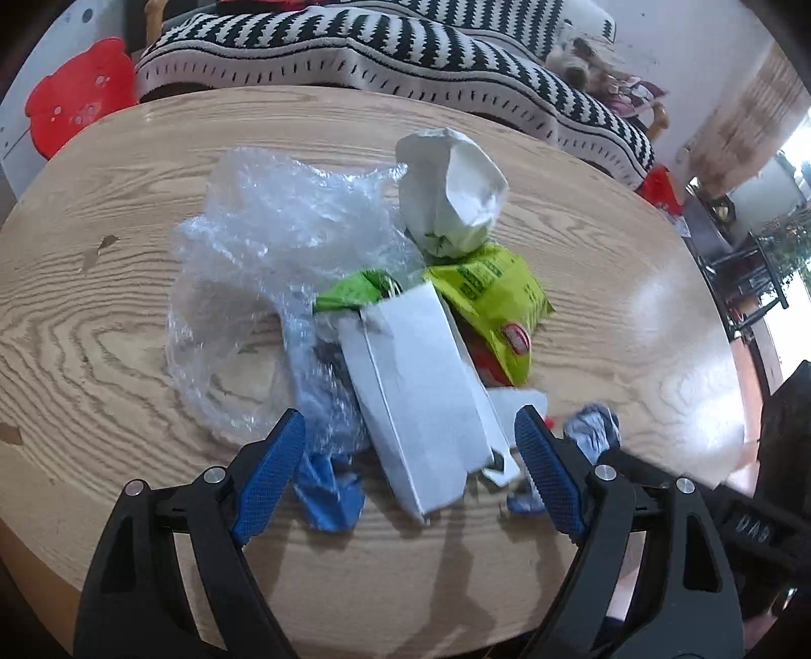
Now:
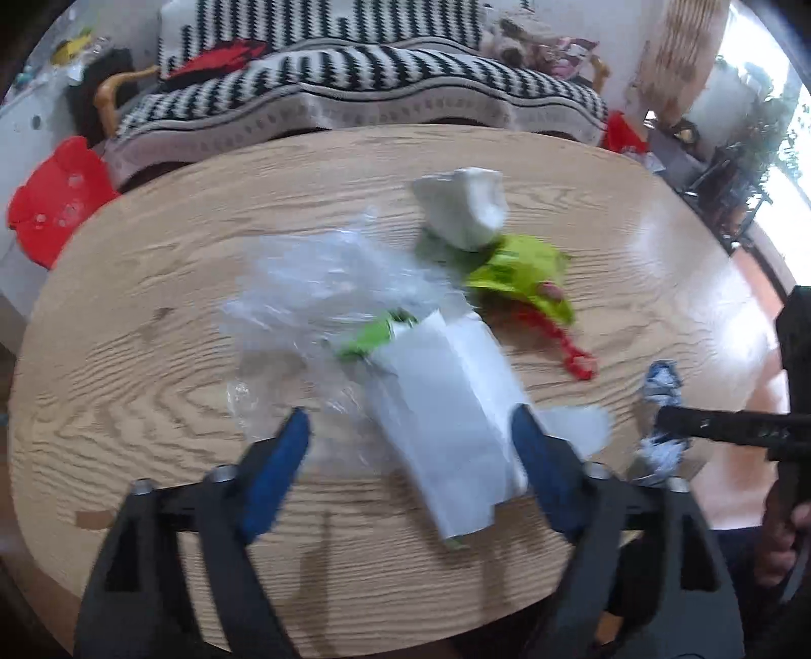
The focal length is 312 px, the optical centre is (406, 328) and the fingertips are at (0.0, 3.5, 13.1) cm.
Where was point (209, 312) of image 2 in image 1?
[146, 251]
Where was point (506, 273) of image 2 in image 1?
[475, 288]
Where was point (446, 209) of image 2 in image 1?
[423, 180]
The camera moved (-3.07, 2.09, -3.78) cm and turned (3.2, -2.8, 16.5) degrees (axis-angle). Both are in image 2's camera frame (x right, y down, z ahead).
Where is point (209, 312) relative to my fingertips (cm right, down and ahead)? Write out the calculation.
Match in image 1: (146, 251)
Lens distortion: too large to triangulate
Depth by eye ≈ 20.6 cm
Right of the camera ≈ -15.2 cm
Down from the camera ≈ -1.3 cm
Offset = (right, down, depth) - fingertips = (-15.2, -1.3, 20.6) - (0.0, 3.5, 13.1) = (-15.2, -4.8, 7.5) cm
Between the fingers? no
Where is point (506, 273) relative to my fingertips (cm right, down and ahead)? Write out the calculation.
Match in image 1: (475, 288)
Lens distortion: too large to triangulate
Depth by eye ≈ 19.9 cm
Right of the camera ≈ 6.7 cm
Down from the camera ≈ -3.7 cm
Offset = (right, down, depth) - fingertips = (6.7, -3.7, 19.9) - (0.0, 3.5, 13.1) = (6.7, -7.2, 6.8) cm
Between the fingers? no
